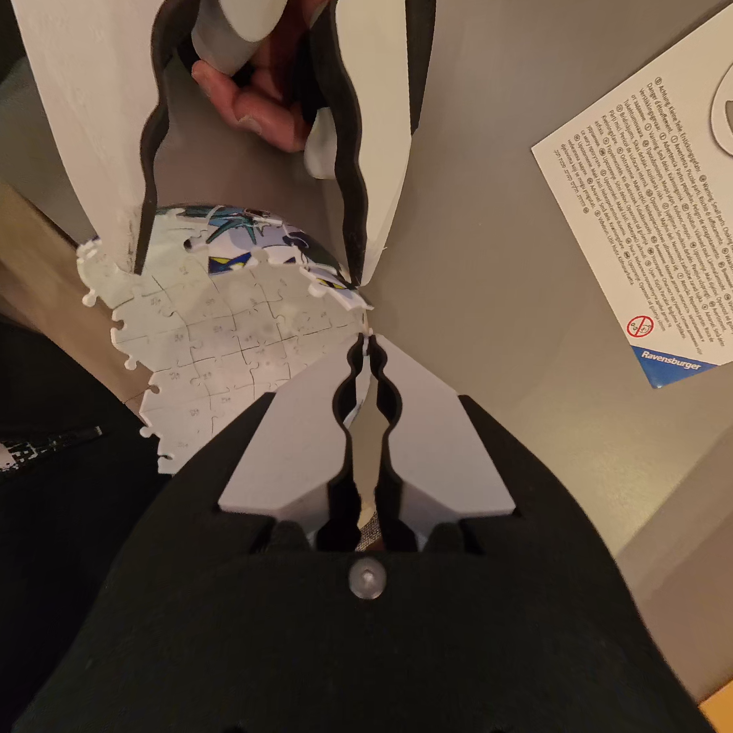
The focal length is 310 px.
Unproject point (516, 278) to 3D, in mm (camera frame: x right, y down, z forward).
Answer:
(86, -50, 175)

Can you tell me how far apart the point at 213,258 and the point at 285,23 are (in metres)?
0.104

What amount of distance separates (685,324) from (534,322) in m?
0.073

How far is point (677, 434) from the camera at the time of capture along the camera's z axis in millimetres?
179

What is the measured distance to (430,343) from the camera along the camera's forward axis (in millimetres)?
196

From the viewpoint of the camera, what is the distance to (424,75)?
0.107m

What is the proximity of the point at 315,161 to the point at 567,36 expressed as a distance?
0.132 metres

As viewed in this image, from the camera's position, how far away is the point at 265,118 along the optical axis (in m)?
0.144

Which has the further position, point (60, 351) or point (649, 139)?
point (60, 351)

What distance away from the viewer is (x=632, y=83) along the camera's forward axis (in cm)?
14.2

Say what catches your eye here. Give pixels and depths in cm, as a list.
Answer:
- printed leaflet (650, 222): 15.5 cm

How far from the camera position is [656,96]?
14.1 centimetres

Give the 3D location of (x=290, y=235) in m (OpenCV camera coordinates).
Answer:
(-0.027, -0.047, 0.110)

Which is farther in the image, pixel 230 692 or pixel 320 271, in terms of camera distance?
pixel 320 271

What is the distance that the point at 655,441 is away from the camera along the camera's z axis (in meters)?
0.182

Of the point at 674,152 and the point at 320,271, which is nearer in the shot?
the point at 320,271

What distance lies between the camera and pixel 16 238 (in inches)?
9.74

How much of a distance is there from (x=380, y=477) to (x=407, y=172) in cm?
16.7
